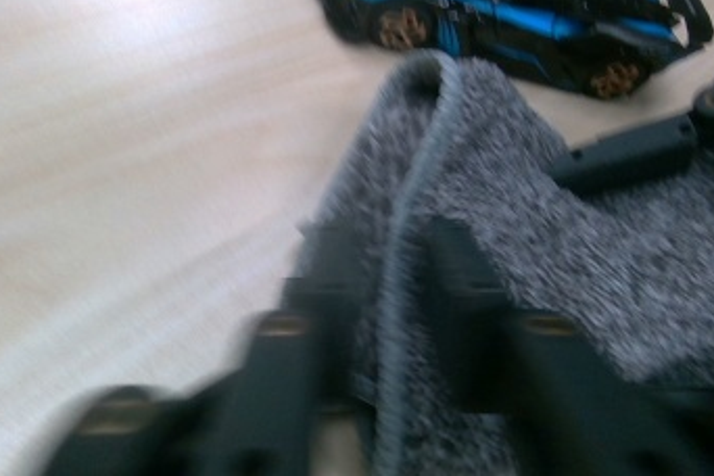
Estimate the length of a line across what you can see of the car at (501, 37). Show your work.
Real span ≈ 13.7 cm
Edges: (343, 37), (710, 37)
Span in the image = 710 - 343 = 367 px
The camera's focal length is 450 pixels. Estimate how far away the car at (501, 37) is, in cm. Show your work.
Distance from the camera = focal length · real span / span in the image = 450 · 13.7 / 367 = 16.8 cm
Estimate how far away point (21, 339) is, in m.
0.103
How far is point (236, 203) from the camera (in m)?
0.130
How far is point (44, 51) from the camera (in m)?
0.137
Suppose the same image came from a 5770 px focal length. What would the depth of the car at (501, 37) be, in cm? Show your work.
Distance from the camera = focal length · real span / span in the image = 5770 · 13.7 / 367 = 215.4 cm
